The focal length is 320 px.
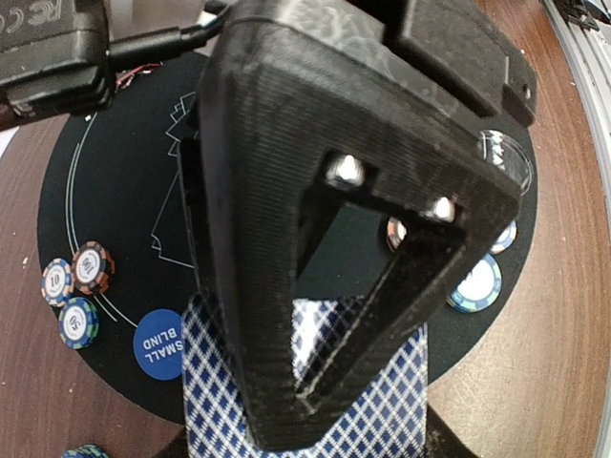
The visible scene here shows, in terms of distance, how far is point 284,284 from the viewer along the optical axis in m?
0.049

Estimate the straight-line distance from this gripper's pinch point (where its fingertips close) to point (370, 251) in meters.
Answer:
0.126

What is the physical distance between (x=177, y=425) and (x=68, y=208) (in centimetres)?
21.7

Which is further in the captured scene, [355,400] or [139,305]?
[139,305]

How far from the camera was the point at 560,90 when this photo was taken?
0.813ft

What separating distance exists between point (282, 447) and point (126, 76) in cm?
37.3

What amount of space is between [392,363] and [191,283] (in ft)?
0.567

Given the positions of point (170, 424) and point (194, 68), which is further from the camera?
point (194, 68)

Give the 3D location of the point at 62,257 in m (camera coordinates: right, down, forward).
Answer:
(-0.223, 0.016, 0.225)

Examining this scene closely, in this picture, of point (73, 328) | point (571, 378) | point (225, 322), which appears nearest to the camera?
point (225, 322)

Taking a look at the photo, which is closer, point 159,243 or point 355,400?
point 355,400

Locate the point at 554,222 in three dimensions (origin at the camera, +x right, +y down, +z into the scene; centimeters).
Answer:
(18.7, -1.2, 20.3)

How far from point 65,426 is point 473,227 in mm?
307

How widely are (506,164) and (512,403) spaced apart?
17.4cm

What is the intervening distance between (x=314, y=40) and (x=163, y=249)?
216mm

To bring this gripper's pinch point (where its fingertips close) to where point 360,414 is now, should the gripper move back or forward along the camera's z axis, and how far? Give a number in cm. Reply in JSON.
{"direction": "back", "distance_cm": 2.9}

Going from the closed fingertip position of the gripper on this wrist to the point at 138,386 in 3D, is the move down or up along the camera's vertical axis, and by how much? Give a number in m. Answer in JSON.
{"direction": "down", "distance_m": 0.051}

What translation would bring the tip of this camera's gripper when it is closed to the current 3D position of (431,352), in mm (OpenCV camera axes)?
(71, 17, 87)

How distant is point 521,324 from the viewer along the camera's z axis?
0.182 meters

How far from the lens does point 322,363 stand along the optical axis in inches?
2.68

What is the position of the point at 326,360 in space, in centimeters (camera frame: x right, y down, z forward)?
(0.3, 2.7, 6.8)

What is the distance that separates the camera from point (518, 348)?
17.7 cm

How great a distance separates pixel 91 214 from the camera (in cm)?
23.6

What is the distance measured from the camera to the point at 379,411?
0.064 m

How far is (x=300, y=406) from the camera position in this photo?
62mm

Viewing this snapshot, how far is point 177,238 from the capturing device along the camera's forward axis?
0.723 feet

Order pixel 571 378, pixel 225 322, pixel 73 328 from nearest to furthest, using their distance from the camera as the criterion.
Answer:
pixel 225 322
pixel 571 378
pixel 73 328
